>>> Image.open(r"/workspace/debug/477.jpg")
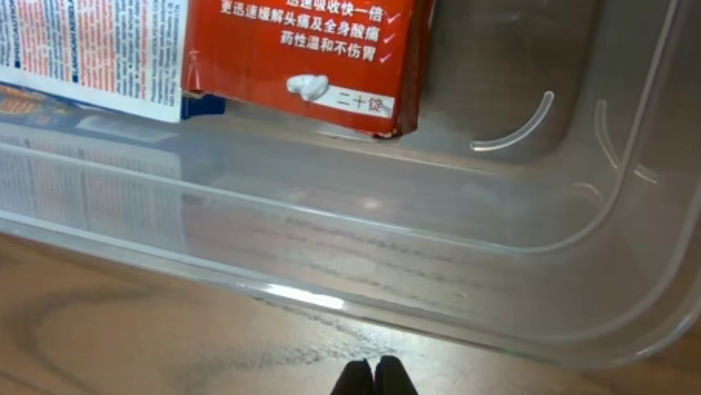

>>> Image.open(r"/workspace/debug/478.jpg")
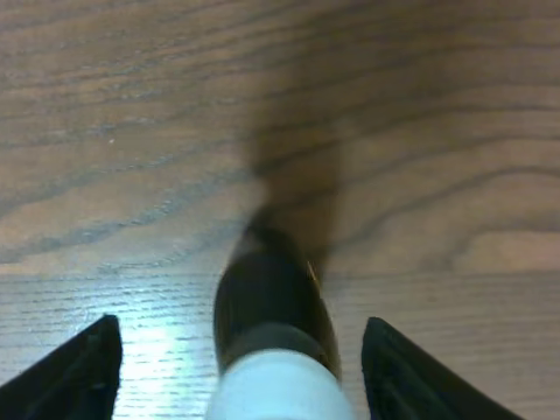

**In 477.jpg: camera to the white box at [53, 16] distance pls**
6.8 inches

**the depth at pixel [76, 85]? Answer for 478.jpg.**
6.3 inches

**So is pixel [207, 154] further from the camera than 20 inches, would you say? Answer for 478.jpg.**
No

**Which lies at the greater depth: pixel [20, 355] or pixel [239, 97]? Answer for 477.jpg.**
Pixel [20, 355]

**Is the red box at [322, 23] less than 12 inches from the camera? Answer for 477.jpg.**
Yes

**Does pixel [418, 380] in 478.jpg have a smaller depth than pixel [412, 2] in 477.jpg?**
Yes

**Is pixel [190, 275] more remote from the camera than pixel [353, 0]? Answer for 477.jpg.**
Yes

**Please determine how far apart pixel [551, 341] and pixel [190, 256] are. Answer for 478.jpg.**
6.5 inches

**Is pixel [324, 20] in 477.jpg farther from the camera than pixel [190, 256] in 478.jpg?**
No

